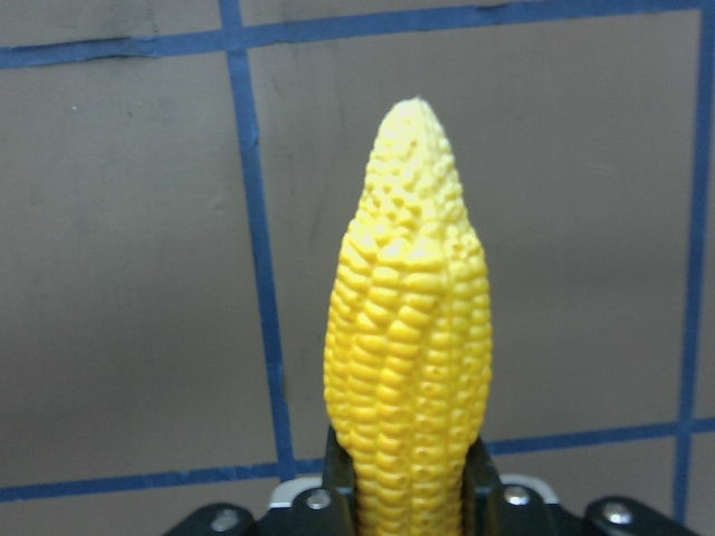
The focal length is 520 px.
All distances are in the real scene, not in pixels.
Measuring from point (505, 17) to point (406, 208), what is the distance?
175 mm

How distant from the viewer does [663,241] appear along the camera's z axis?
27.1 centimetres

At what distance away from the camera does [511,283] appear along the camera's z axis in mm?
266

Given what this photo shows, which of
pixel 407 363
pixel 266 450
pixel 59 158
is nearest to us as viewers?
pixel 407 363

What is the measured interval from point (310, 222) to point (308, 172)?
2.5 cm

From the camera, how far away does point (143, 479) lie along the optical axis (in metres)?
0.292

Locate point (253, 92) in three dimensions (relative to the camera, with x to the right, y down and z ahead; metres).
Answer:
(-0.053, -0.085, 0.252)

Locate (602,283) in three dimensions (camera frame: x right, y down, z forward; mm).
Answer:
(128, 9, 275)

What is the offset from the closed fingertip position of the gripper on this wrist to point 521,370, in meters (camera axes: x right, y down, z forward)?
(0.072, -0.004, 0.113)

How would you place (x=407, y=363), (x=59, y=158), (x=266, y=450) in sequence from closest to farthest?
(x=407, y=363) → (x=59, y=158) → (x=266, y=450)

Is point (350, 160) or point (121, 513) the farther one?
point (121, 513)

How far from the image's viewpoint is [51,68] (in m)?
0.249

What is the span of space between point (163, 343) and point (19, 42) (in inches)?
6.38

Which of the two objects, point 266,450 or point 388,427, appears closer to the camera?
point 388,427

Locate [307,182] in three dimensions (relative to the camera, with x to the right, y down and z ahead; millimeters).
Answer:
(-28, -43, 261)

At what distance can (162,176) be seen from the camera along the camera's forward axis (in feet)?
0.851

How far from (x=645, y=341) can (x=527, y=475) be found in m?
0.100

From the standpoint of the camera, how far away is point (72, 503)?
0.964 ft

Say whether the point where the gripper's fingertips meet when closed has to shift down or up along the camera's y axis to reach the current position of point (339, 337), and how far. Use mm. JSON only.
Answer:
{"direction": "up", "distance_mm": 41}

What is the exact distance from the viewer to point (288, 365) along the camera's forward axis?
27.7 cm

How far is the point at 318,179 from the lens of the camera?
0.261m

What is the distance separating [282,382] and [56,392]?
0.124 m

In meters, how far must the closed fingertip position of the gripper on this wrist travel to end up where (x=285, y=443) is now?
0.144

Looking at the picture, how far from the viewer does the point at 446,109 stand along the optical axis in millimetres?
255

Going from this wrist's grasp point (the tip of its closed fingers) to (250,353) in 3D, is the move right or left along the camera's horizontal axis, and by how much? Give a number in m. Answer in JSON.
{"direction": "left", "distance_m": 0.071}

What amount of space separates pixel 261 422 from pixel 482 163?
0.595 feet

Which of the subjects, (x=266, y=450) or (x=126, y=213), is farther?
(x=266, y=450)
